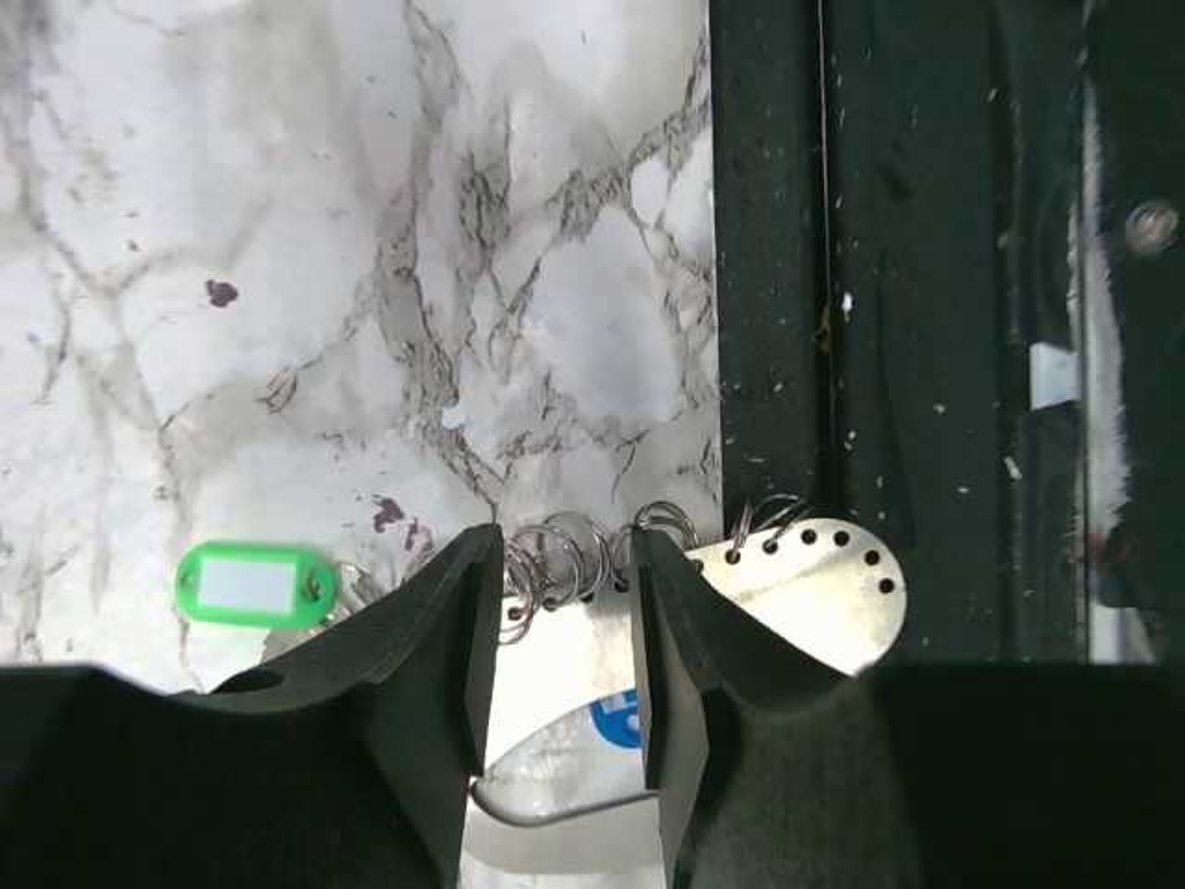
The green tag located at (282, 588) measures 1 inch across.
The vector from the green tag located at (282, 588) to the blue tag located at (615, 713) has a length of 4 inches.
